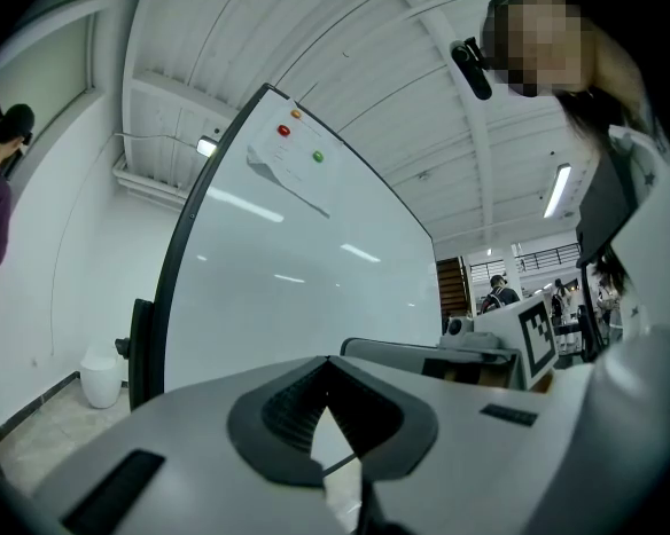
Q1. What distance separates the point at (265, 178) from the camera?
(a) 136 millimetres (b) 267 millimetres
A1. (b) 267 millimetres

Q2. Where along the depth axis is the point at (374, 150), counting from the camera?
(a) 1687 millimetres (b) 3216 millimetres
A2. (a) 1687 millimetres

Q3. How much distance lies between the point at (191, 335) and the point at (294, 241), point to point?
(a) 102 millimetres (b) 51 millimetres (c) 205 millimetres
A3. (c) 205 millimetres

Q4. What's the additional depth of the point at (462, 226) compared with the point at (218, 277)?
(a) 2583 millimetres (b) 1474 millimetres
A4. (a) 2583 millimetres

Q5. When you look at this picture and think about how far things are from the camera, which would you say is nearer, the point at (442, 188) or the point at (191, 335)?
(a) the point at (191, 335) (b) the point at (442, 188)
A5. (a) the point at (191, 335)

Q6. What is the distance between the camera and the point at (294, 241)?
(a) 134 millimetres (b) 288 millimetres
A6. (b) 288 millimetres

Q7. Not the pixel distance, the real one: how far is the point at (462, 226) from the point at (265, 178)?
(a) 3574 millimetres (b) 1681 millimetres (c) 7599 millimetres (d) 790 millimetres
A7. (a) 3574 millimetres

